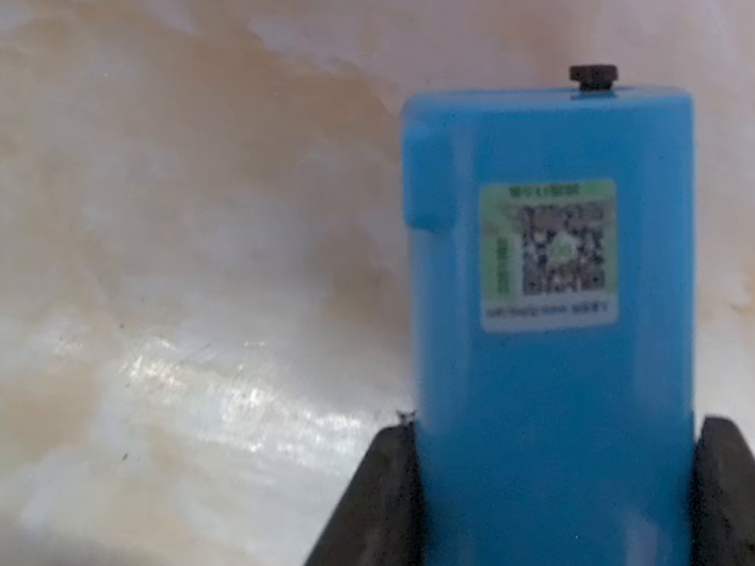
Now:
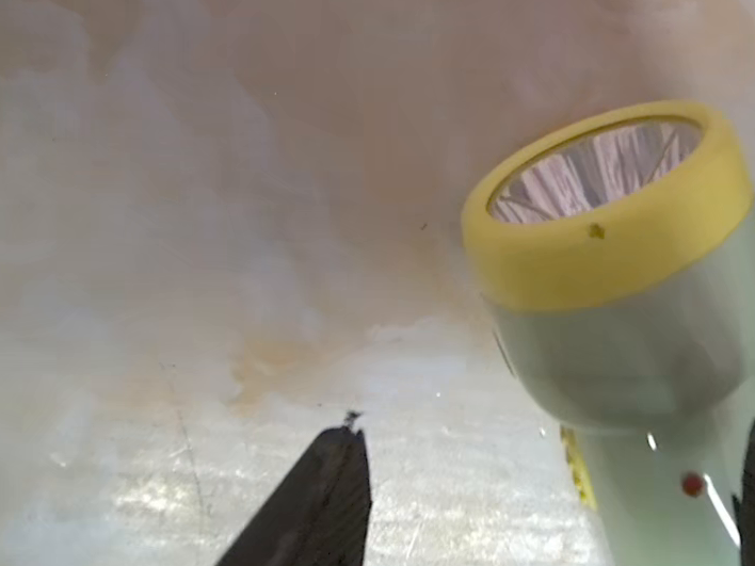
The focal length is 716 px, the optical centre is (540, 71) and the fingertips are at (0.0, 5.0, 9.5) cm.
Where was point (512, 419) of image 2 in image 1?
out of view
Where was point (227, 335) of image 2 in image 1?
[745, 249]
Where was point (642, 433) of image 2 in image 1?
out of view
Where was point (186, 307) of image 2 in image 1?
[714, 216]
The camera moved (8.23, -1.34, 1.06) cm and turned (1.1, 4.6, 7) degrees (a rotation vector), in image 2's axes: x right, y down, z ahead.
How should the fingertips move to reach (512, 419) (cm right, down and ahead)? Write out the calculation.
Same point in image 1: out of view, so can't triangulate
Depth: about 13.3 cm
Right of the camera: about -0.5 cm
Down from the camera: about 6.1 cm
From the fingertips = (right, down, depth) - fingertips = (-0.5, 6.1, 13.3) - (0.0, 5.0, 9.5) = (-0.5, 1.1, 3.8) cm
Between the fingers? no
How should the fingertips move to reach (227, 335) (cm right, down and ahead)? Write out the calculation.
Same point in image 1: (745, 249)
Lens distortion: small
With the camera's turn undone = (745, 249) rotated by (-1.1, -4.6, -7) degrees = (705, 237)
Disparity in x = 705 - 227 = 478 px
Pixels from centre = 705 - 540 = 165 px
Depth = (focal length * move right - pixels from centre * move ahead) / disparity = (716 * 8.23 - 165 * 1.06) / 478 = (5892.68 - 174.9) / 478 = 5717.78 / 478 = 12.0 cm
Right of the camera: about -5.3 cm
Down from the camera: about 4.1 cm
From the fingertips = (right, down, depth) - fingertips = (-5.3, 4.1, 12.0) - (0.0, 5.0, 9.5) = (-5.3, -0.9, 2.5) cm
Between the fingers? no
